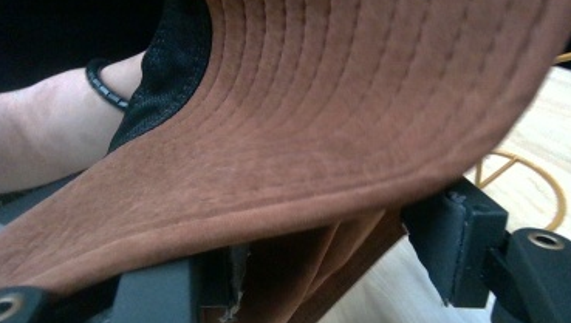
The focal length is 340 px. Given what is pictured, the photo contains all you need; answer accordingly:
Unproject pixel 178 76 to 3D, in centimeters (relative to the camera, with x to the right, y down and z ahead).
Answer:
(-5.0, -4.0, 16.0)

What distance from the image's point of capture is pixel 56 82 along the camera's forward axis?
307 mm

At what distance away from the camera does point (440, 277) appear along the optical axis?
0.086 metres

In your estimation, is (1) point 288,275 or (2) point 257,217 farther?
(1) point 288,275

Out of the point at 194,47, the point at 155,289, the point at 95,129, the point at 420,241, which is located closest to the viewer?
the point at 155,289

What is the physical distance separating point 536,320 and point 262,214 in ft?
0.177

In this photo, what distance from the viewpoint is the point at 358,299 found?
304 millimetres

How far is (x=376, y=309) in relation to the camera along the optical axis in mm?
293

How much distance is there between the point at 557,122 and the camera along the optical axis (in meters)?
0.440

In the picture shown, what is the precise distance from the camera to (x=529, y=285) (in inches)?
2.41

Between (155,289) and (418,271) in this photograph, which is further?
(418,271)

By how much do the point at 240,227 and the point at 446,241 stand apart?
0.170ft

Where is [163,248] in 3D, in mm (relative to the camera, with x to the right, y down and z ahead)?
(-24, 17, 67)

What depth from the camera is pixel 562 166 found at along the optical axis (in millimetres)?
376

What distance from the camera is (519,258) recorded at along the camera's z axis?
6.7 centimetres

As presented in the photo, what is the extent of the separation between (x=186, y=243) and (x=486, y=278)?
0.227 ft

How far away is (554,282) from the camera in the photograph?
0.059 metres

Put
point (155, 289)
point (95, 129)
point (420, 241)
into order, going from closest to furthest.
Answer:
1. point (155, 289)
2. point (420, 241)
3. point (95, 129)

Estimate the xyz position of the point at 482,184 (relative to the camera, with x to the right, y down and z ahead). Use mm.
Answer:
(228, 27, 379)

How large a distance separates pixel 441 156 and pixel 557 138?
463mm

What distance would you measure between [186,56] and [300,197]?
0.115 metres

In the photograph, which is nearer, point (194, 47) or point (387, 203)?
point (387, 203)
